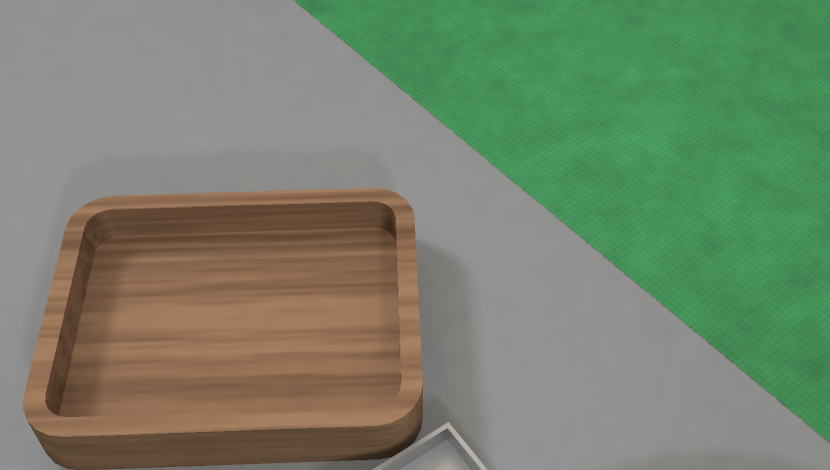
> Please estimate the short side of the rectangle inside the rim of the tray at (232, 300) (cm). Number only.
11.1
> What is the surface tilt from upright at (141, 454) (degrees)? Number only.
0
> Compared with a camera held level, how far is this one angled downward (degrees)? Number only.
49
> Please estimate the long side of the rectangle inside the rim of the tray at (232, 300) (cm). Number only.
14.4
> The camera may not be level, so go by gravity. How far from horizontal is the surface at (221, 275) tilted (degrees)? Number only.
0
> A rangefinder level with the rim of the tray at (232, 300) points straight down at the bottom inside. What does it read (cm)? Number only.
1.9
